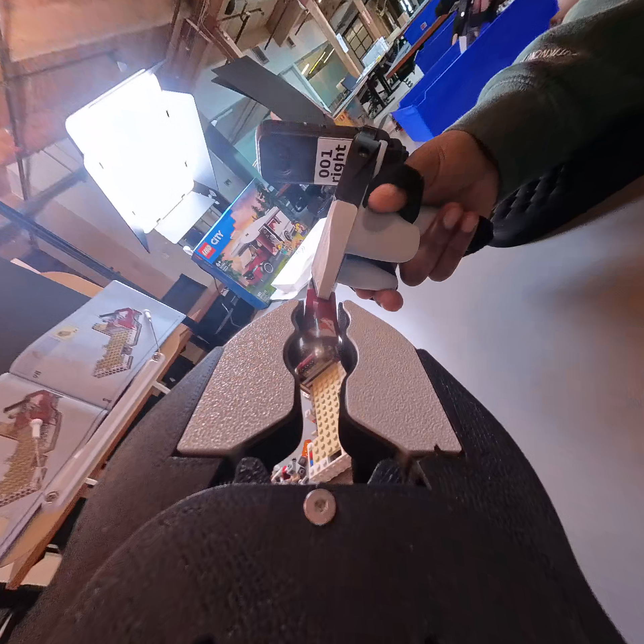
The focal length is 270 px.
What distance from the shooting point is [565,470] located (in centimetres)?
14.1

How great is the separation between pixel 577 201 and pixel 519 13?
588mm

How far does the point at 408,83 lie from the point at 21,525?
10.740 ft

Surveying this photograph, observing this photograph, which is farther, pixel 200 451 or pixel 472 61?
pixel 472 61

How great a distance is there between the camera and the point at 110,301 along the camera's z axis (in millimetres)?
445

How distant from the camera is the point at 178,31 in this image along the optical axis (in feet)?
13.173

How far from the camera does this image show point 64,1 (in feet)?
8.877

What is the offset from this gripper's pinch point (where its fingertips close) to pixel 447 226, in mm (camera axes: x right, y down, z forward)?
(87, -57, 43)

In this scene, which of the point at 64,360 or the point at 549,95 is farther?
the point at 64,360

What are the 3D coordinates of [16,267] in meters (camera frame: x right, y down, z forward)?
(-0.463, -0.082, 0.410)

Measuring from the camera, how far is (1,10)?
2.329 m

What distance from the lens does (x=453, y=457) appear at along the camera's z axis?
0.205ft

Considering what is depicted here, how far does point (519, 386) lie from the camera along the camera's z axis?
0.590 ft

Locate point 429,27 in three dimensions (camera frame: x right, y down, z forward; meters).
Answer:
(0.822, -2.263, 2.072)

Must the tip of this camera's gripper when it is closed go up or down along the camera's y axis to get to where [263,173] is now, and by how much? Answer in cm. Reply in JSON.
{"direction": "up", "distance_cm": 11.9}

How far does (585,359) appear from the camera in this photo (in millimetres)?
163

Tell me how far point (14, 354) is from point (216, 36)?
243.80 inches

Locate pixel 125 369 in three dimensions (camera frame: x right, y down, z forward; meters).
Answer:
(-0.287, 0.070, 0.395)

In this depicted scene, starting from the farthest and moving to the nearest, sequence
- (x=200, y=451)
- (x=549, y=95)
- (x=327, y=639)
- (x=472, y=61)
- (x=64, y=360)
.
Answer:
(x=472, y=61), (x=64, y=360), (x=549, y=95), (x=200, y=451), (x=327, y=639)

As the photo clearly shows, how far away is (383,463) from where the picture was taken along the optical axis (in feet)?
0.197

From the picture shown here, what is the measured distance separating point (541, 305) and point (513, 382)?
6.6cm

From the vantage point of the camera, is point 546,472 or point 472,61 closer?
point 546,472

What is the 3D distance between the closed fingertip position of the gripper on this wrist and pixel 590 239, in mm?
218

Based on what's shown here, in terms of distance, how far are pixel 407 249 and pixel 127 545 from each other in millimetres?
162

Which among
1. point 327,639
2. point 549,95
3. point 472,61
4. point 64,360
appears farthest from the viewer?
point 472,61

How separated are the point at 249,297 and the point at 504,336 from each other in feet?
2.044

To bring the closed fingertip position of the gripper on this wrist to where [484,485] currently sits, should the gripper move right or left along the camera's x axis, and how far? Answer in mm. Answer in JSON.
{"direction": "right", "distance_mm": 35}
